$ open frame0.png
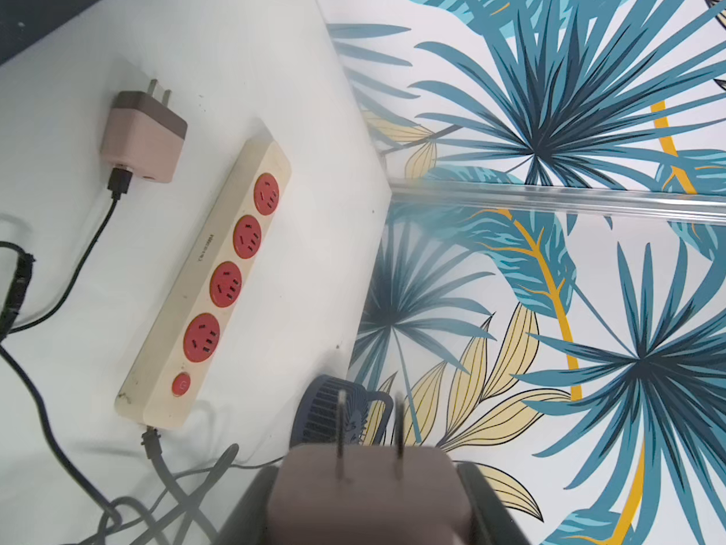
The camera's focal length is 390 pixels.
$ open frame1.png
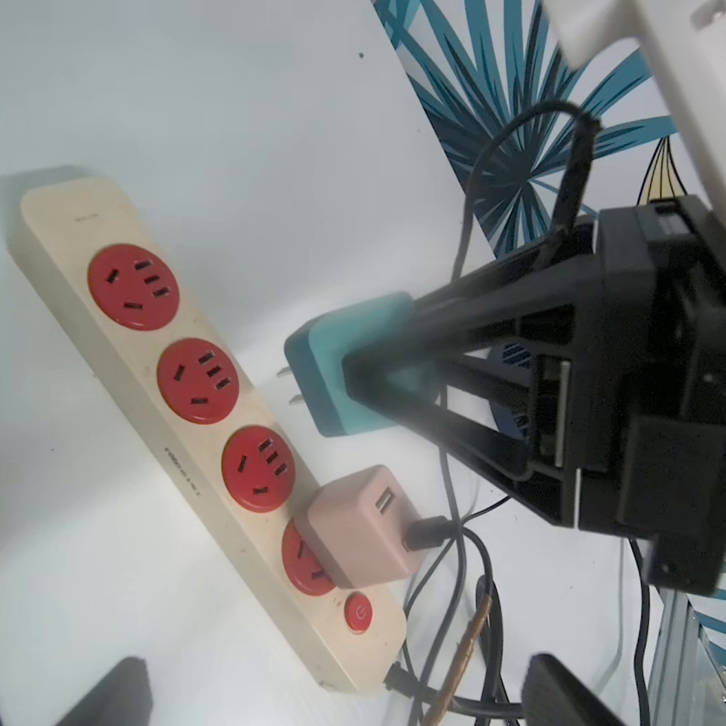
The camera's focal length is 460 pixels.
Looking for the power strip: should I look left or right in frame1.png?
left
